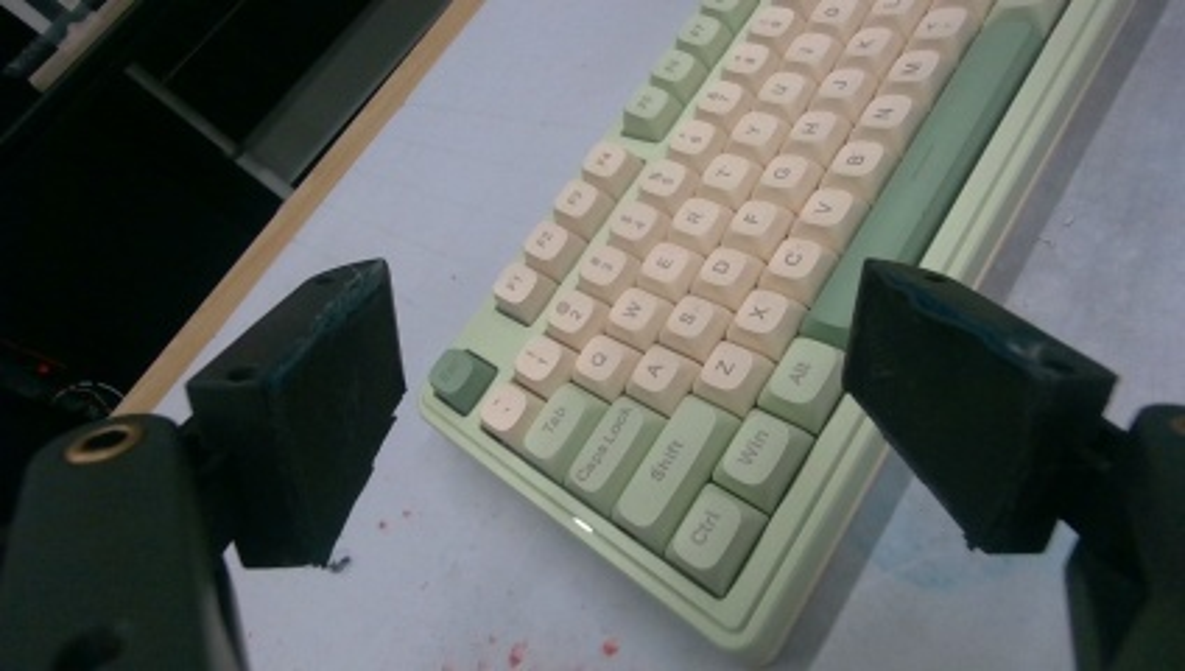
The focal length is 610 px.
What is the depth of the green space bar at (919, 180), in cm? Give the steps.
Actual span ~ 1.7 cm
Edge pixels: (899, 168), (951, 200)
Span in pixels = sqrt((951 - 899)**2 + (200 - 168)**2) = 61 px
Distance = focal length * actual span / span in pixels = 610 * 1.7 / 61 = 17.0 cm
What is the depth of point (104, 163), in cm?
132.5
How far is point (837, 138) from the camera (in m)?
0.191
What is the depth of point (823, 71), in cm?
20.7
